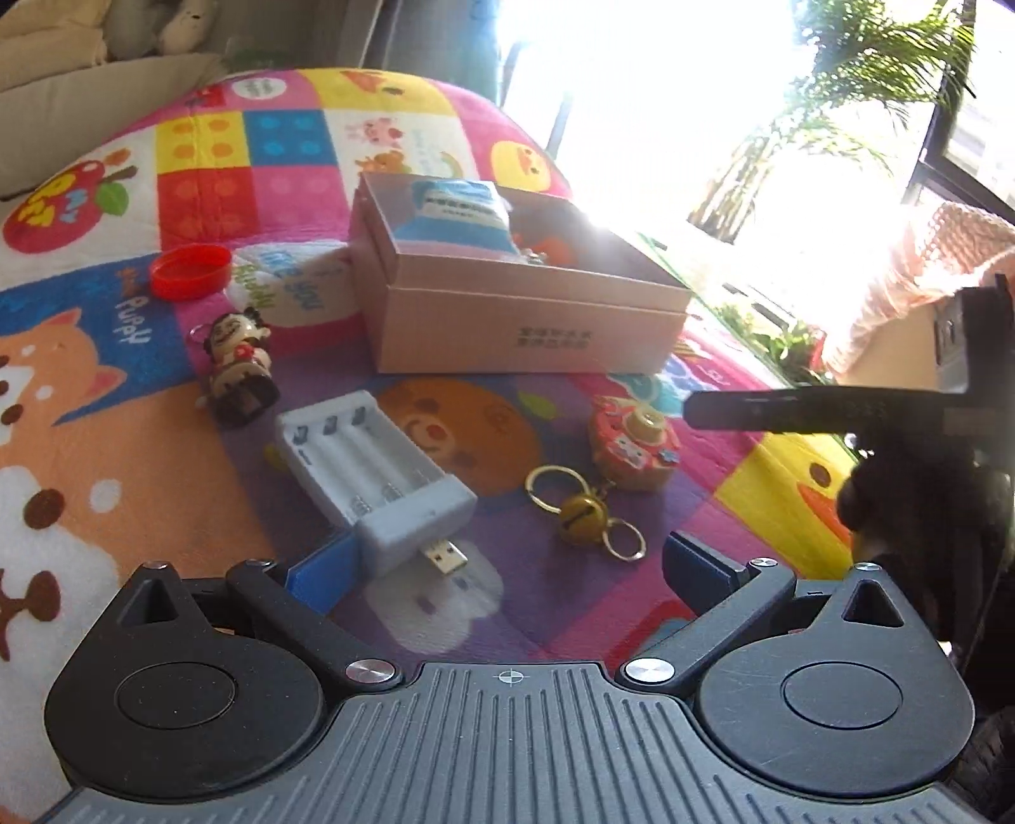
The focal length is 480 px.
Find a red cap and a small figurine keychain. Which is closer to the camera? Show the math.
Red cap: at (184, 279), depth ≈ 24.5 cm
Small figurine keychain: at (587, 521), depth ≈ 18.7 cm
Comparison: 18.7 < 24.5
Closer: small figurine keychain
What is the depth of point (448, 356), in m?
0.25
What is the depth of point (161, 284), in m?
0.24
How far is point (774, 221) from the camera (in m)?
1.65
